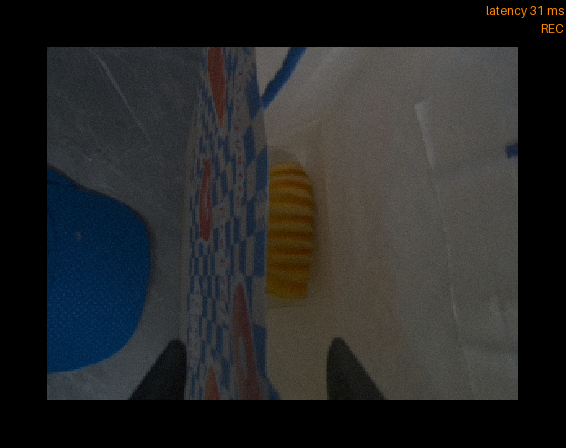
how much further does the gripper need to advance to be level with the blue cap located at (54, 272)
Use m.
0.156 m
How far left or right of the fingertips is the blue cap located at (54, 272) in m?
left by 0.185 m
